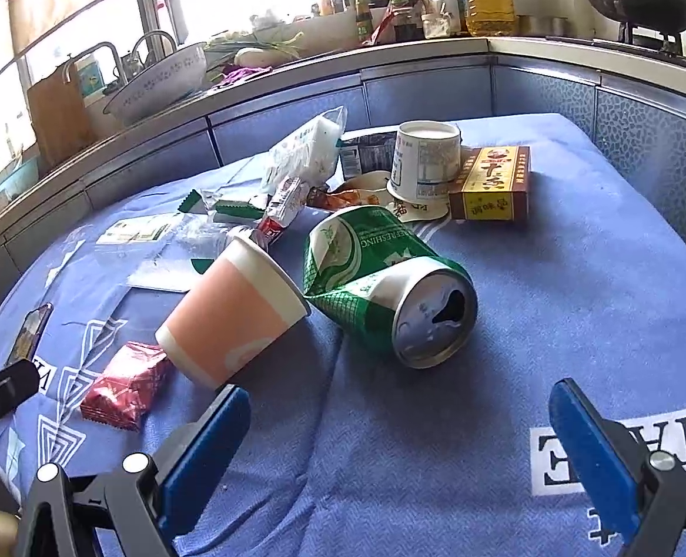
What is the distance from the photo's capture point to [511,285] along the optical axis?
218mm

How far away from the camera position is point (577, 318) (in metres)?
0.182

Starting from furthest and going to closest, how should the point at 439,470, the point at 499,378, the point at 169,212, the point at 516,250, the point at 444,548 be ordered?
the point at 169,212
the point at 516,250
the point at 499,378
the point at 439,470
the point at 444,548

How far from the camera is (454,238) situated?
268mm

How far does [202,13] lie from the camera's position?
107.9 cm

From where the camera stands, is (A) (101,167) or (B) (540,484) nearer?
(B) (540,484)

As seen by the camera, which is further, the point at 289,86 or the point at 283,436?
the point at 289,86

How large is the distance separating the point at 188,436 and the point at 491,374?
0.153 m

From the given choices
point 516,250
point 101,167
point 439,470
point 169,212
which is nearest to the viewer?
point 439,470

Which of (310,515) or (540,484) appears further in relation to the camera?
(310,515)

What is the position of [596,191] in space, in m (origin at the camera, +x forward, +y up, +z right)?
(0.255, 0.080, 0.220)

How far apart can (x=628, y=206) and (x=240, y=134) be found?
0.807 m

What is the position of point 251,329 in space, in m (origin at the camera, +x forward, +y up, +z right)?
(0.202, -0.029, -0.053)

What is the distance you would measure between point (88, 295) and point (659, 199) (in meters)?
0.920

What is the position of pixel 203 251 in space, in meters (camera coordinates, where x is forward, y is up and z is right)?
(0.284, 0.023, -0.117)

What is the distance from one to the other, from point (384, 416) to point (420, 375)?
0.031 meters

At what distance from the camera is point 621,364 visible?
0.493 feet

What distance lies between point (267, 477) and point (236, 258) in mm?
123

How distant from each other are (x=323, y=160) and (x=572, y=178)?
0.766ft

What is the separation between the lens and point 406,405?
0.590ft

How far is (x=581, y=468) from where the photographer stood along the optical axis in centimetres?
7.2

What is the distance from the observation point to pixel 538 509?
11.9cm

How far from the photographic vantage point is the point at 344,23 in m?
1.108
